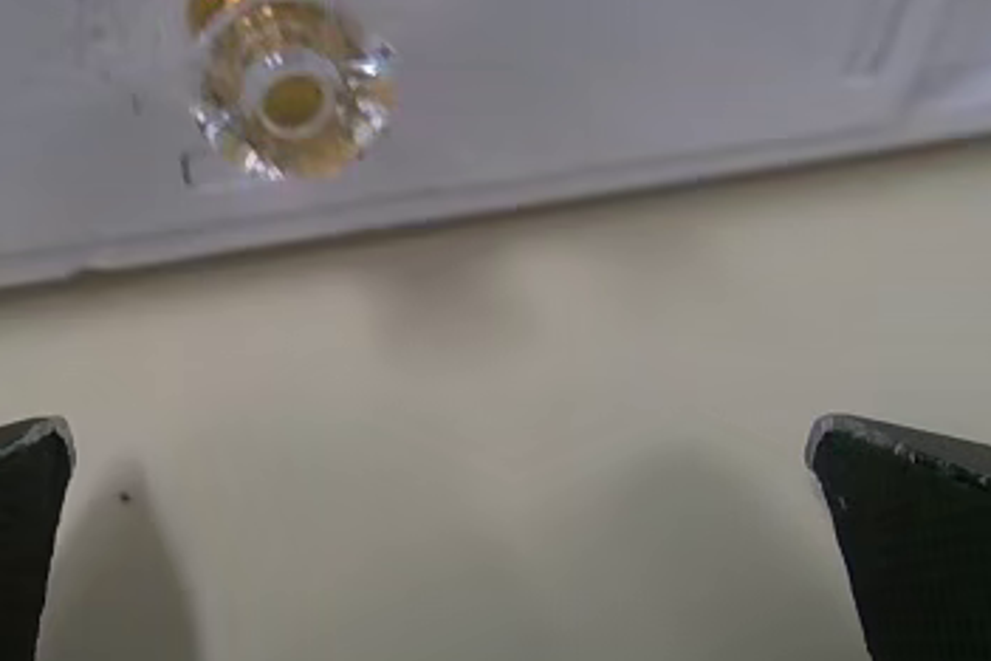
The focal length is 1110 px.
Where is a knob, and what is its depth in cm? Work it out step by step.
Location: (295, 88)
Edge pixels: (197, 67), (388, 50)
Apparent size = sqrt((388 - 197)^2 + (67 - 50)^2) = 192 px
Actual size: about 1.9 cm
Distance from the camera = focal length * actual size / apparent size = 1110 * 1.9 / 192 = 11.0 cm
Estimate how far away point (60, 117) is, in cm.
10.7
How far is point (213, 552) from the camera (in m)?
0.107
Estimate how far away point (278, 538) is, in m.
0.108
